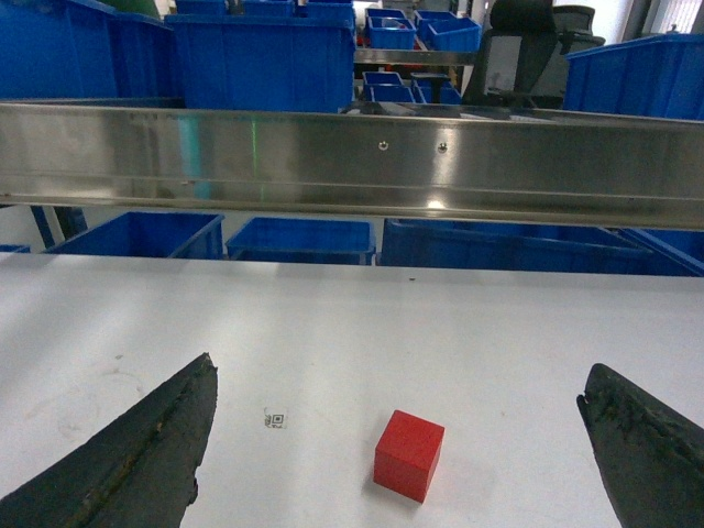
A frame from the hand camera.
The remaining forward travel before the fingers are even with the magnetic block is 10.5 cm.
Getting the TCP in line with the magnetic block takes 1.9 cm to the right and 16.4 cm down.
